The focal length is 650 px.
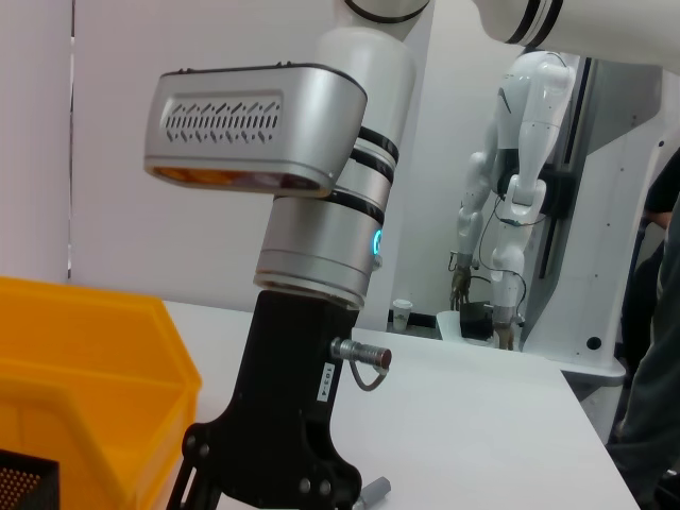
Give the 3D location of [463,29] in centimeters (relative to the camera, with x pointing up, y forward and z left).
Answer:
(84.6, 241.2, -48.5)

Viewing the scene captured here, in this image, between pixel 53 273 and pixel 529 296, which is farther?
pixel 529 296

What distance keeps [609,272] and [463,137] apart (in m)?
0.802

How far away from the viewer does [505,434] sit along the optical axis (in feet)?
1.888

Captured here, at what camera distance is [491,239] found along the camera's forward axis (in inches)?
93.01

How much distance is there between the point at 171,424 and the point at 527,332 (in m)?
1.818

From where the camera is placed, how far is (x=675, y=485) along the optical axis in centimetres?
153.4

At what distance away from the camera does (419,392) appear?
632 millimetres

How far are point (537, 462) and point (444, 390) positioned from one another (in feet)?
0.417

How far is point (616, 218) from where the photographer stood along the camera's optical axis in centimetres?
194.3

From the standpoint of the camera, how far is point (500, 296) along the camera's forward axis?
6.081ft

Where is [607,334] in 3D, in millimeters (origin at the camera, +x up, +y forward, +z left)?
(-239, 2034, -856)

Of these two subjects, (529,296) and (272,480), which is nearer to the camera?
(272,480)

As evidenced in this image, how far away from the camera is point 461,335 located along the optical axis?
86.20 inches

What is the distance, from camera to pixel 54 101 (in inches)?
28.63

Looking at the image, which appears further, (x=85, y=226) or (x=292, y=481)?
(x=85, y=226)

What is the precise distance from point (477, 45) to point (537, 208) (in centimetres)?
89.8

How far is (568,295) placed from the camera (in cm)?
201.1

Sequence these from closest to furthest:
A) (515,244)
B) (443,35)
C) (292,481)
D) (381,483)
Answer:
(292,481), (381,483), (515,244), (443,35)

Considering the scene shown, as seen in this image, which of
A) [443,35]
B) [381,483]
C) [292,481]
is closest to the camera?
[292,481]

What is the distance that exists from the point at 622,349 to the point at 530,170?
2.588 feet

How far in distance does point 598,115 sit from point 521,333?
0.702 m

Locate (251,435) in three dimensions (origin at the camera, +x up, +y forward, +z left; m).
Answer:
(-0.080, 0.292, 0.037)
